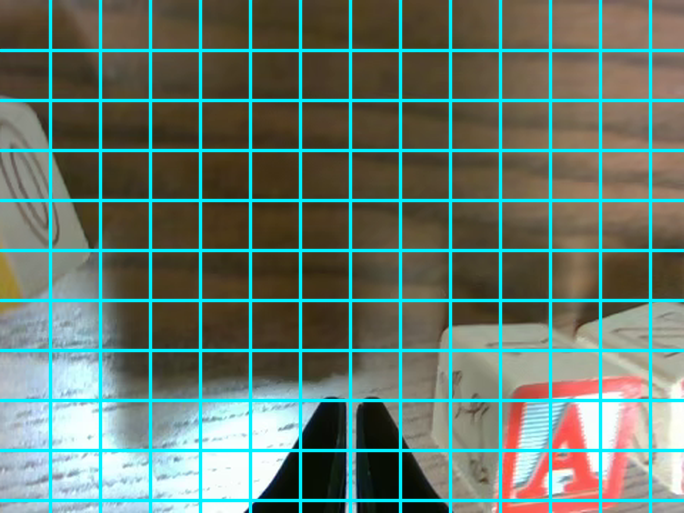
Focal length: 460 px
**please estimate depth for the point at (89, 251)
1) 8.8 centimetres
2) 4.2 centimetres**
1

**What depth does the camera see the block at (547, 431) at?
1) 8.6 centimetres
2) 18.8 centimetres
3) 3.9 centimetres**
1

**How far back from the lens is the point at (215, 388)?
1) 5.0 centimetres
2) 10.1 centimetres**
2

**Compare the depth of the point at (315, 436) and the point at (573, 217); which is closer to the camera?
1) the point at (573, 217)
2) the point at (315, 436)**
2

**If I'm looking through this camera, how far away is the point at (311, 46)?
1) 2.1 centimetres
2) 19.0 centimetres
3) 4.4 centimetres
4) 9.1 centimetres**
4

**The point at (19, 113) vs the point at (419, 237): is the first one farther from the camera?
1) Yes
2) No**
2

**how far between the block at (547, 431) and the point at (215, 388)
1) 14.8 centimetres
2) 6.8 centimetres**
2

